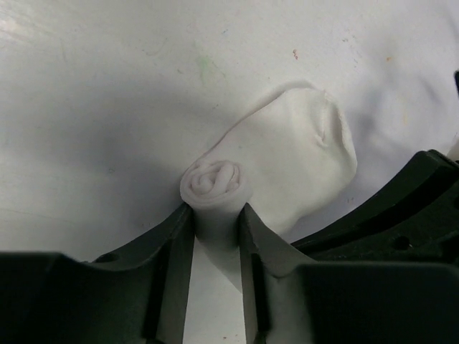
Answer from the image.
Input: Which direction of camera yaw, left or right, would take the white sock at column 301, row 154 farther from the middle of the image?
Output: left
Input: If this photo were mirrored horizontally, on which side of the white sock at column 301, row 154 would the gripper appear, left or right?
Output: right
